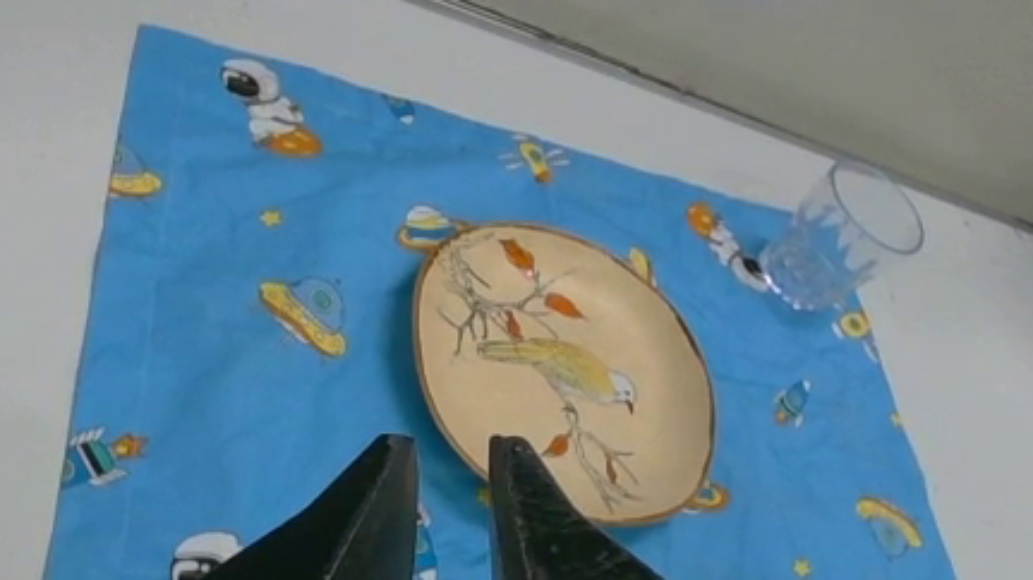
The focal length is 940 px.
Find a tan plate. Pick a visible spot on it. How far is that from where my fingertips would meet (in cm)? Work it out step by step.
Where the fingertips would meet: pixel (446, 451), depth: about 14.9 cm
Tan plate: pixel (550, 346), depth: about 55.4 cm
Forward = object depth - fingertip depth = 55.4 - 14.9 = 40.5 cm
Right of the fingertips: about 4.5 cm
Down from the fingertips: about -1.8 cm
Distance = sqrt(forward^2 + right^2 + down^2) = sqrt(40.5^2 + 4.5^2 + (-1.8)^2) = 40.8 cm
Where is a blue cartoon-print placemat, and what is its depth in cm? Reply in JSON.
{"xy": [281, 197], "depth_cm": 53.0}
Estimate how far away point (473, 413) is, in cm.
50.2
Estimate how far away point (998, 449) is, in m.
0.720
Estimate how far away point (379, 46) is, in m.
0.642
